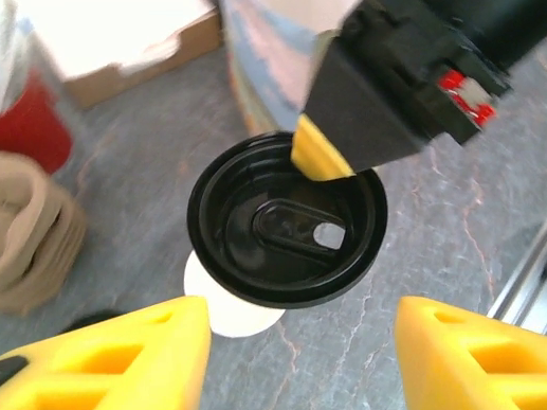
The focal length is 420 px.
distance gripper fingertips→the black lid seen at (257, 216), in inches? 4.5 inches
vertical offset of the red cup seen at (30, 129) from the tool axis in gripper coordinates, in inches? 3.1 inches down
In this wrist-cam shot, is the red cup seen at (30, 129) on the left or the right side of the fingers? left
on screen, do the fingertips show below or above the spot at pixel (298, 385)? above
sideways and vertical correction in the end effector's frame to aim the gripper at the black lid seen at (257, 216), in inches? 0.9 inches to the left, 1.7 inches down
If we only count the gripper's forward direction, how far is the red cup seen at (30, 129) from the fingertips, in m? 0.307 metres
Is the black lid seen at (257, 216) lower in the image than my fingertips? no
